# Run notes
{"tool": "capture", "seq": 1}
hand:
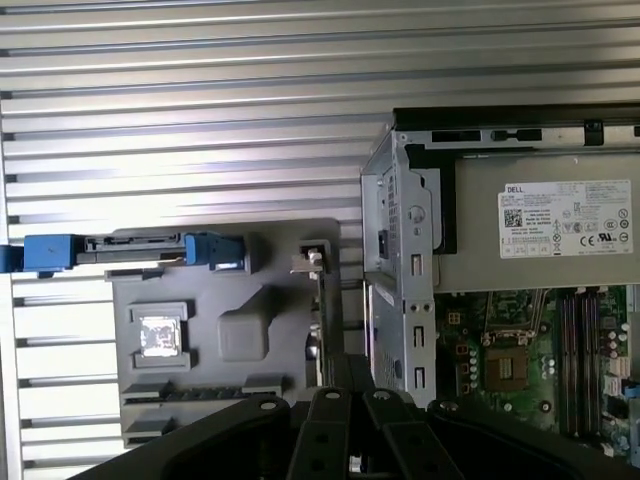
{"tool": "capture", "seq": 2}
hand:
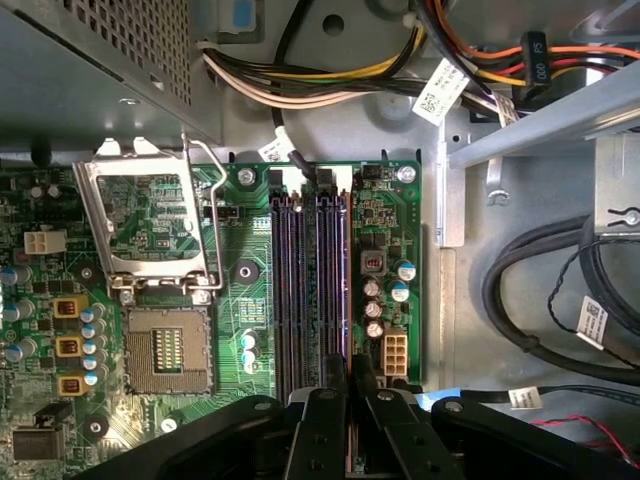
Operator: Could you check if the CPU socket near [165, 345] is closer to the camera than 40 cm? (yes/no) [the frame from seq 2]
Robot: Yes
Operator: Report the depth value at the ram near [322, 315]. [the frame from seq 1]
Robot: 30.0 cm
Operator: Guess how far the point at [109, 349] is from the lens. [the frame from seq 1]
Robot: 37.9 cm
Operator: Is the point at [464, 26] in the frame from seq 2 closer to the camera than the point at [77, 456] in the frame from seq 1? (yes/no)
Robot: Yes
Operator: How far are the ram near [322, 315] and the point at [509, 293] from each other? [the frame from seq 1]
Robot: 18.7 cm
